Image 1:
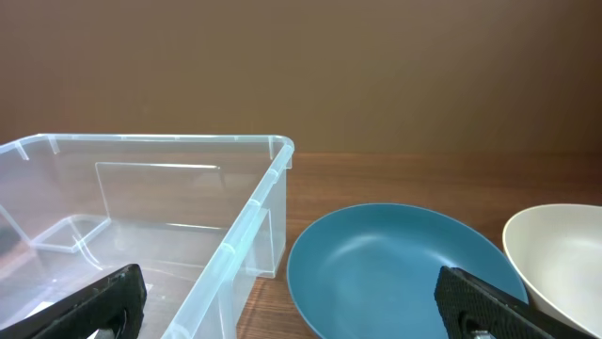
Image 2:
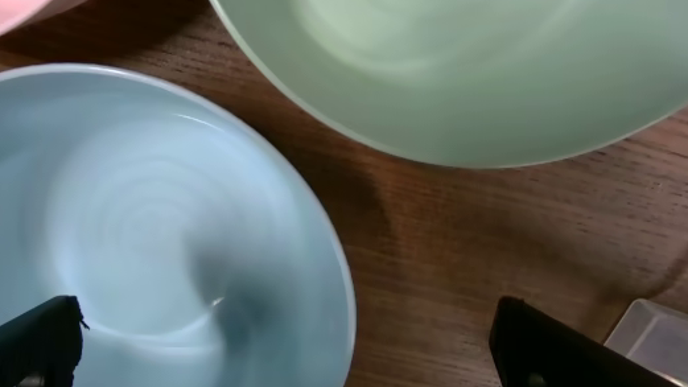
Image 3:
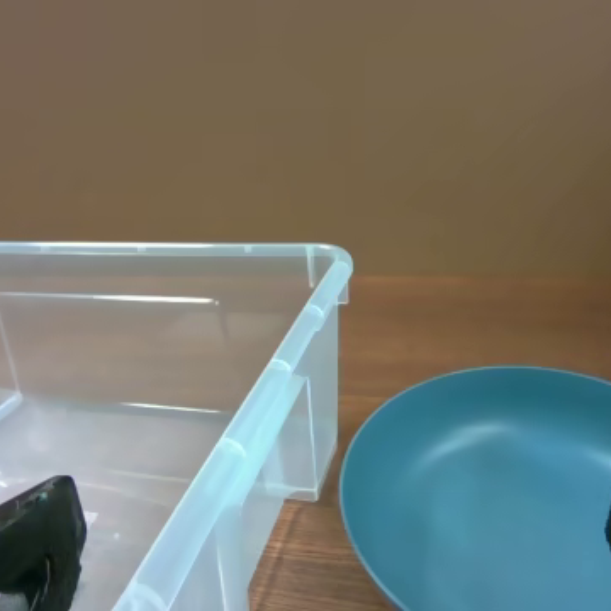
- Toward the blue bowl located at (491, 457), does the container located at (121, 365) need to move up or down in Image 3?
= down
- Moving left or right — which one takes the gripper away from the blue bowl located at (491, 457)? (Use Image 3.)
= left
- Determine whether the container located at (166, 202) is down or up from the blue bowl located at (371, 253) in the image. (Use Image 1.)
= up
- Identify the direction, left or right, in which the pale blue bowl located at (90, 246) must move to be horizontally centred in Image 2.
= right
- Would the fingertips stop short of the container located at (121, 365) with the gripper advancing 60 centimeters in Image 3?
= No
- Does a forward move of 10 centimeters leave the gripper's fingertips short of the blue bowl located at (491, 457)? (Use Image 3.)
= Yes
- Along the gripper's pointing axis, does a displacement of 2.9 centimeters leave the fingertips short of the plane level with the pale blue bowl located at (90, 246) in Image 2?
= Yes
